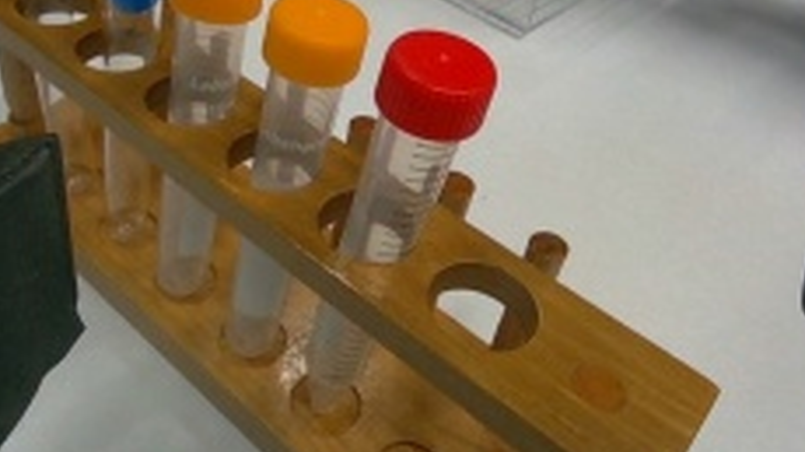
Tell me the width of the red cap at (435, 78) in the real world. roughly 2.0 cm
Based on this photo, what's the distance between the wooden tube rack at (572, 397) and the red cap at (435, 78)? roughly 6.4 cm
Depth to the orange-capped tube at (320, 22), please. roughly 15.4 cm
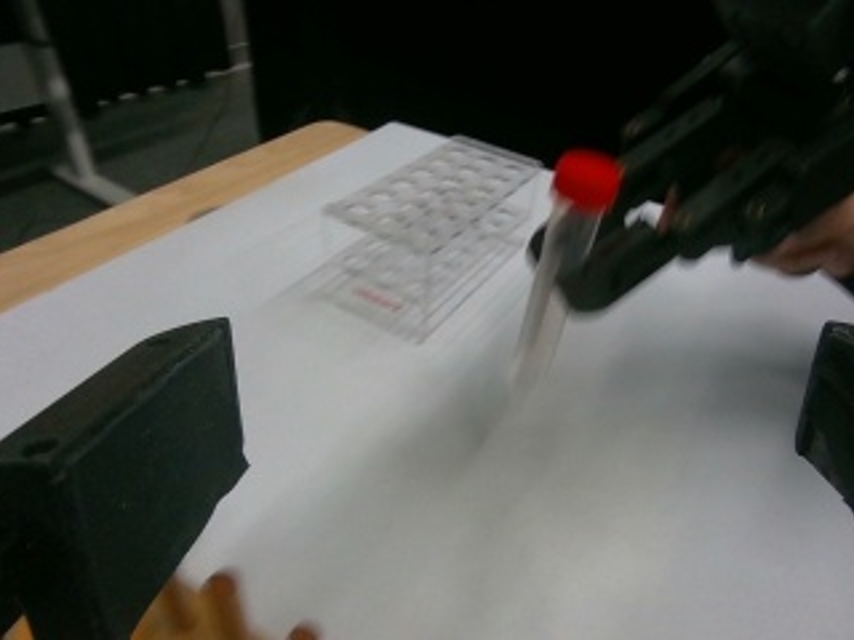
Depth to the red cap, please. roughly 18.2 cm
